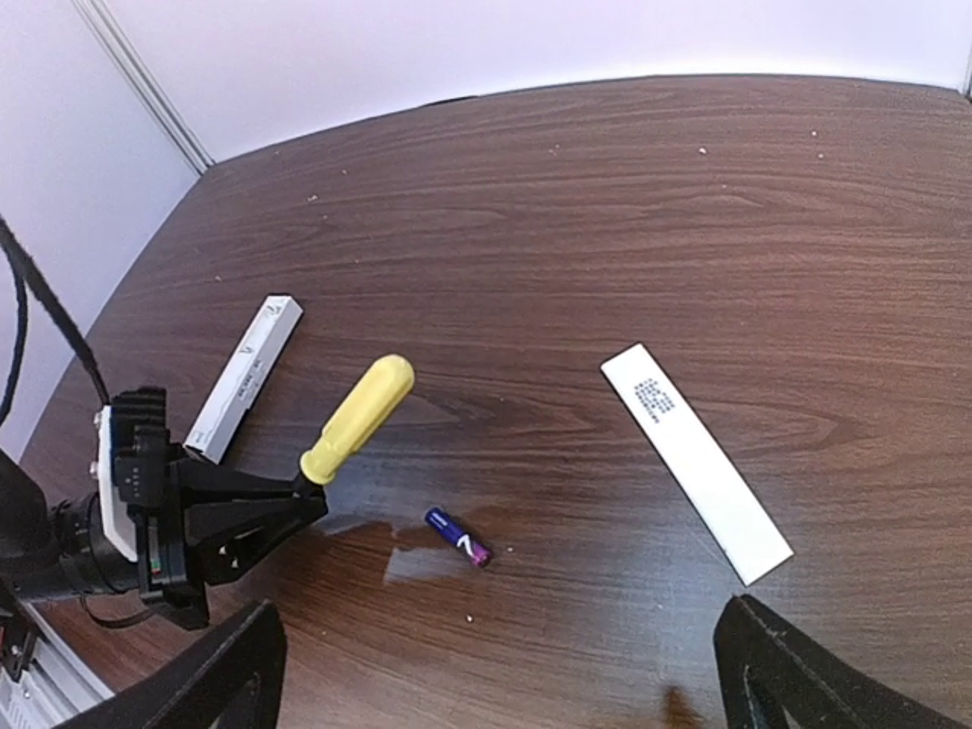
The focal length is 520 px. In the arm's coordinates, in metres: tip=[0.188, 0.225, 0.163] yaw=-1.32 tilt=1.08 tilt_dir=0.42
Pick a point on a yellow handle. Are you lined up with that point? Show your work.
Yellow handle: at (386, 383)
Spot straight below the gripper: (607, 664)
Error right in the picture ≈ -0.065 m
Error up in the picture ≈ 0.109 m
Picture right, in the arm's axes = (cos(yaw), sin(yaw)) = (cos(-1.32), sin(-1.32)) = (0.248, -0.969)
Picture up, in the arm's axes = (-sin(yaw), cos(yaw)) = (0.969, 0.248)
Move = error right · picture right + error up · picture up = -0.065 · (0.248, -0.969) + 0.109 · (0.969, 0.248) = (0.090, 0.090) m
Target = tip + move = (0.188, 0.225) + (0.090, 0.090) = (0.278, 0.315) m
Length of the move = √(0.090² + 0.090²) = 0.127 m
Lined up (within 0.02 m)? 0.127 ≥ 0.02, so no
